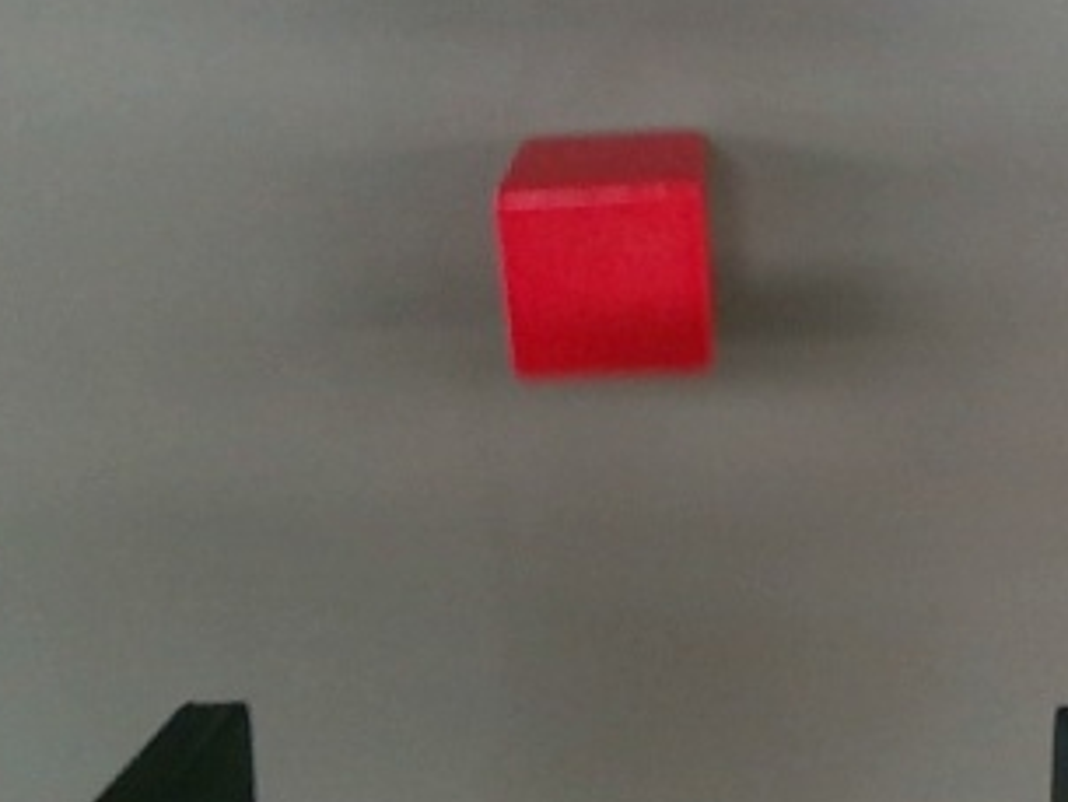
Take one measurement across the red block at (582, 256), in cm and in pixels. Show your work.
True size ≈ 5.1 cm
Opposite edges: (500, 261), (713, 249)
Size in pixels = sqrt((713 - 500)^2 + (261 - 249)^2) = 213 px
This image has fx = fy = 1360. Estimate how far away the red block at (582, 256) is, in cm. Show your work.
Depth = focal length * true size / size in pixels = 1360 * 5.1 / 213 = 32.6 cm
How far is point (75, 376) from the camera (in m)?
0.385
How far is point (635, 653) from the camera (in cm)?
41.9
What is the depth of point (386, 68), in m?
0.359
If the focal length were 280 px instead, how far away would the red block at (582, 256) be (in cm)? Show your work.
Depth = focal length * true size / size in pixels = 280 * 5.1 / 213 = 6.7 cm
